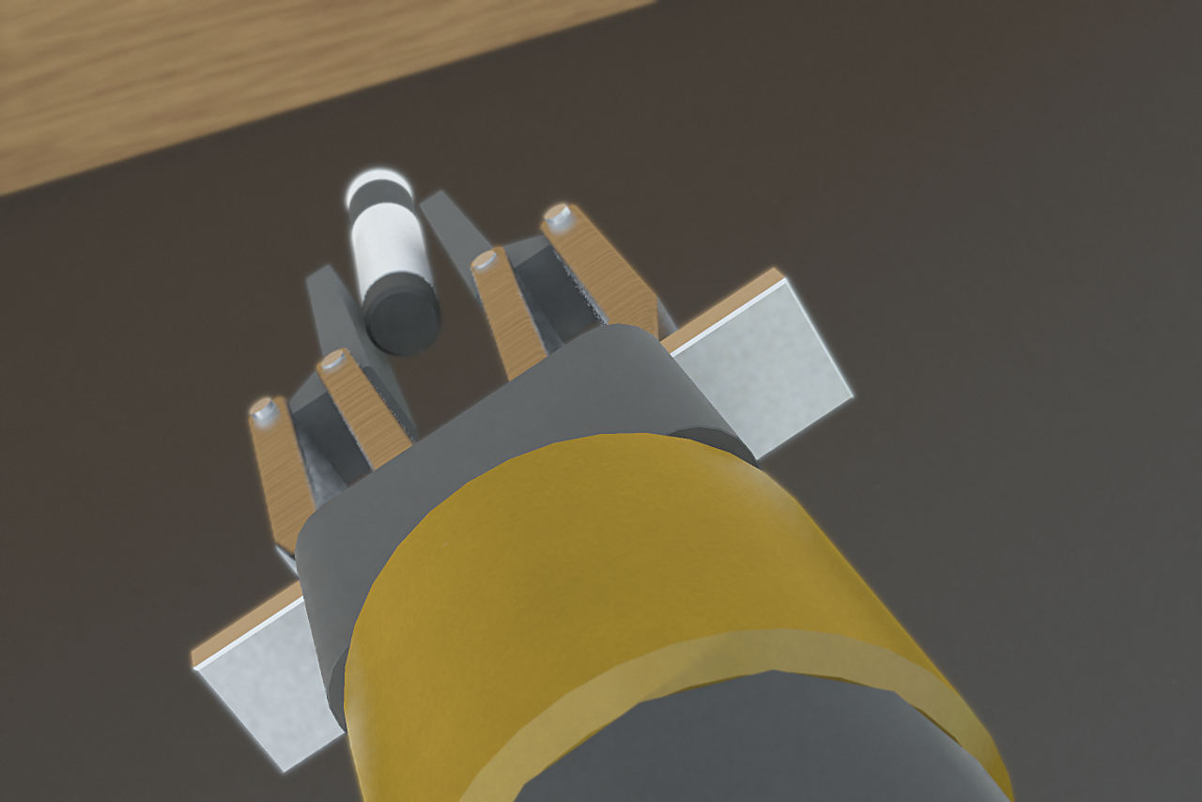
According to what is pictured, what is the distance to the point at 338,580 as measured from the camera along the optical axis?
24.0 cm

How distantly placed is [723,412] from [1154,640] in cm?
150.2

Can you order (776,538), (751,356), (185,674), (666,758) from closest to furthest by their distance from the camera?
(666,758) → (776,538) → (751,356) → (185,674)

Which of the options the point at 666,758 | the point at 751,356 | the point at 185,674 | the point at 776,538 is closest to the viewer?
the point at 666,758

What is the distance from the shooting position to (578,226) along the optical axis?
1.055ft

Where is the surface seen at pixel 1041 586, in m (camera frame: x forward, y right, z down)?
(1.739, 0.407, 0.171)

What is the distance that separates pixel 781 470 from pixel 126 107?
103.8 centimetres

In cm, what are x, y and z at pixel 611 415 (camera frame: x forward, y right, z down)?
(23.7, 0.1, 0.2)

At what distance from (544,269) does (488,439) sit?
0.085 meters

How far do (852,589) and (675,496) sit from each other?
22 mm

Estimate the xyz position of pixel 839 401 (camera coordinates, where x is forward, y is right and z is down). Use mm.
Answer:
(275, 35, 0)

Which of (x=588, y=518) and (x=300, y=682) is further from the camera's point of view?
(x=300, y=682)

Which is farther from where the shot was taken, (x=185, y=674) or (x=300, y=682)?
(x=185, y=674)

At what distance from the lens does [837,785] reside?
15.8 centimetres

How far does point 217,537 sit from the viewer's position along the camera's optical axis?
1.833 meters

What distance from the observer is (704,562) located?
19.0cm

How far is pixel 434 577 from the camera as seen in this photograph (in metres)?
0.207

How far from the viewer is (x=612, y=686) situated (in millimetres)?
174

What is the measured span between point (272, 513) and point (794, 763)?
149 mm

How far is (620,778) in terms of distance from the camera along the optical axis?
0.546ft

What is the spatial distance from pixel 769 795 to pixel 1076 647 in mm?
1582

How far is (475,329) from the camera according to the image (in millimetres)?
2102
